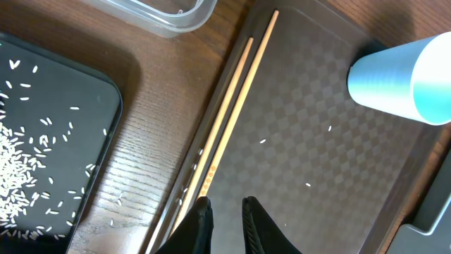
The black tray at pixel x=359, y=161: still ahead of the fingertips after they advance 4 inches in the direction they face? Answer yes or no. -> yes
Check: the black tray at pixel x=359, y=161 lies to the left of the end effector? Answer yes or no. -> no
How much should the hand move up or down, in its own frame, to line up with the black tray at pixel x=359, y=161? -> down by 3.8 inches
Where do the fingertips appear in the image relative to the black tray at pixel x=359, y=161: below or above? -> below
